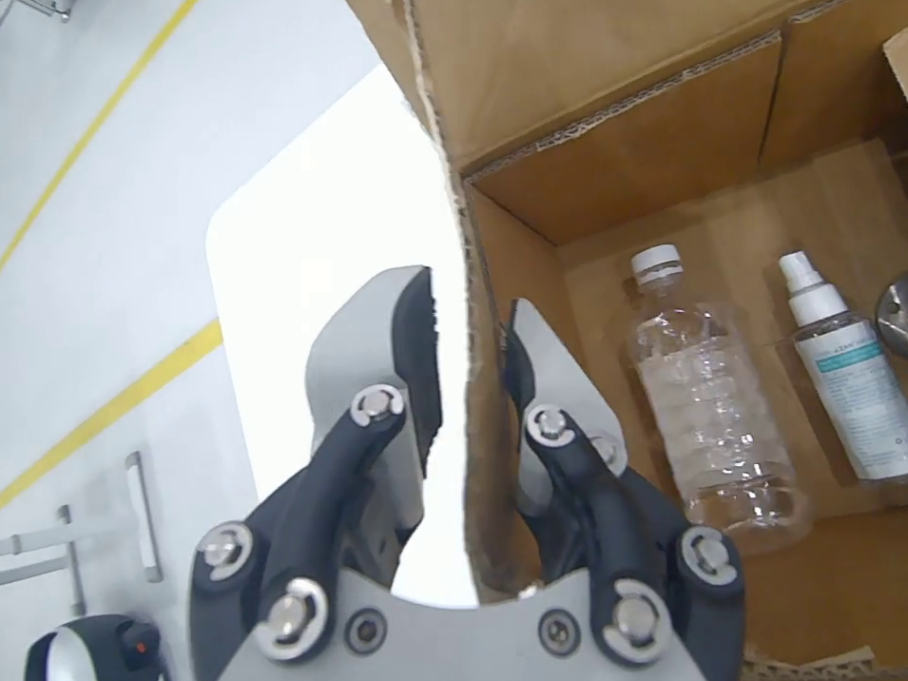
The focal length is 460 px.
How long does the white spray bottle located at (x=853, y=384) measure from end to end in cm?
around 14 cm
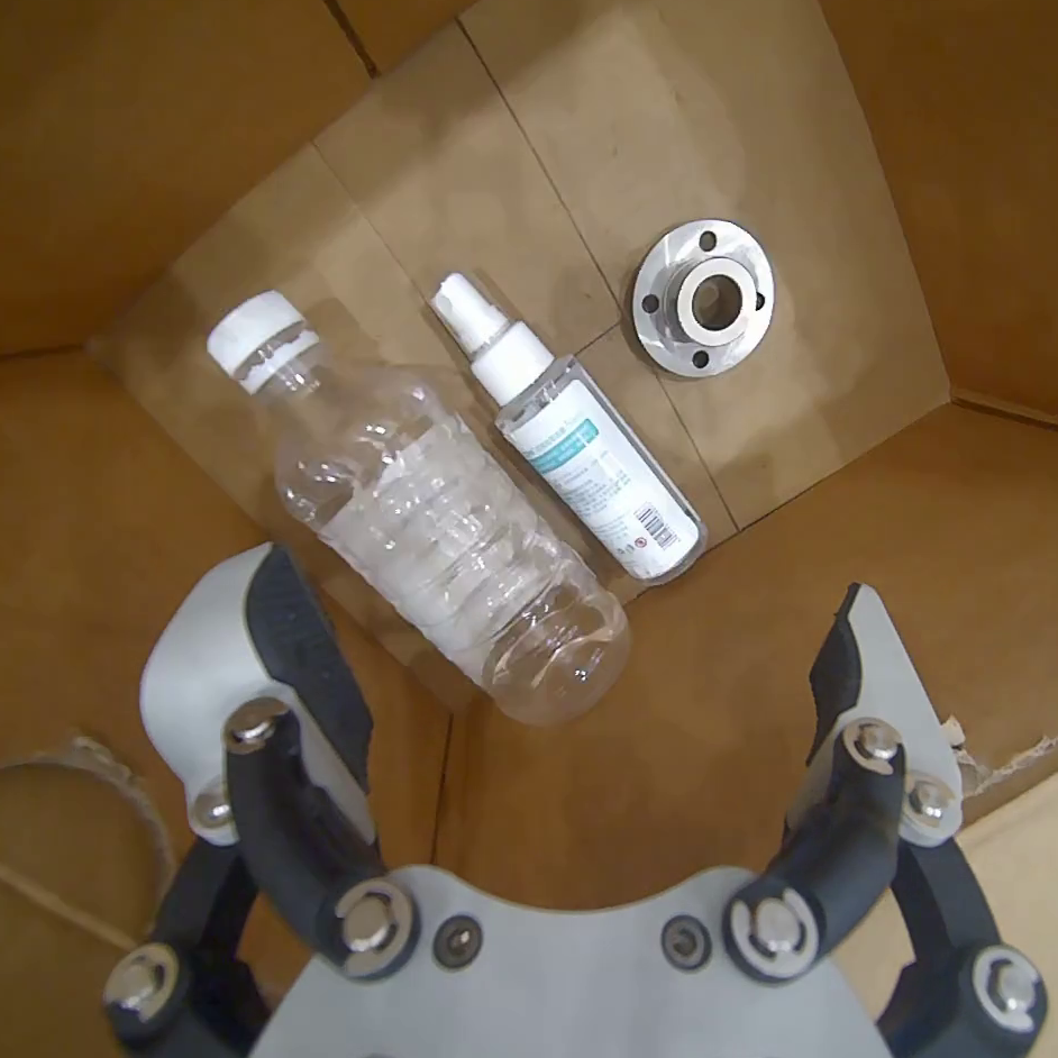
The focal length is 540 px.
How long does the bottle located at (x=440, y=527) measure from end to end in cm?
around 19 cm
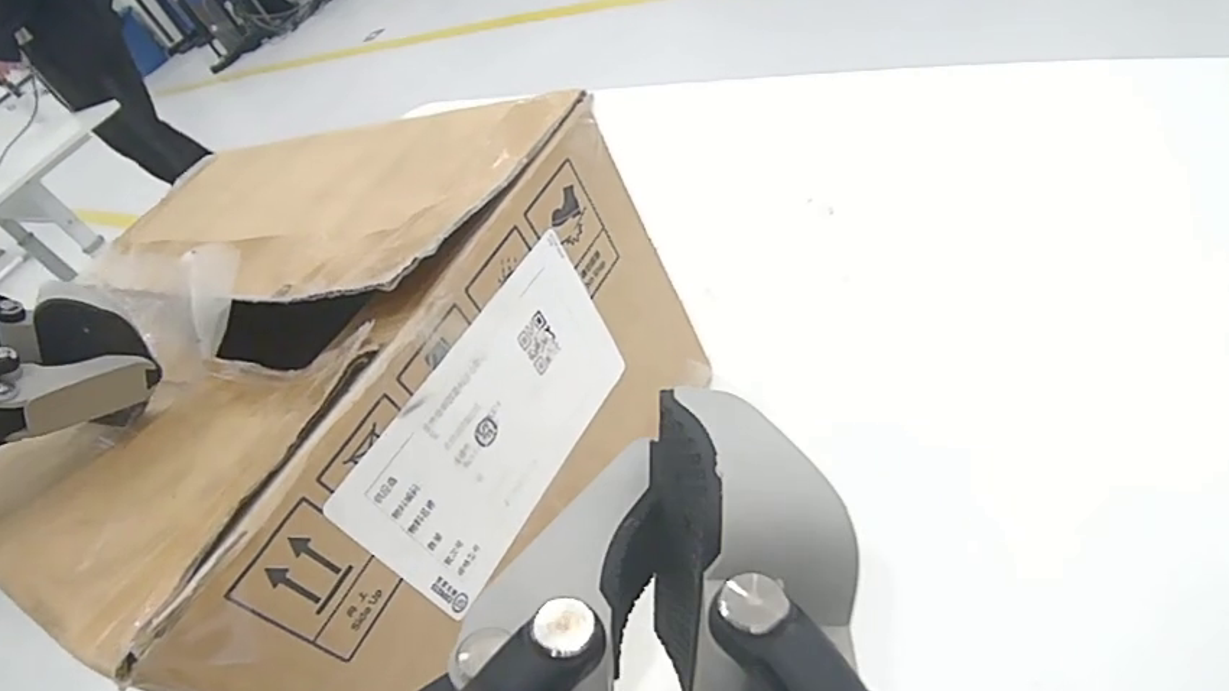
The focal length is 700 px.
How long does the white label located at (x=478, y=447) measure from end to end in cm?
around 12 cm
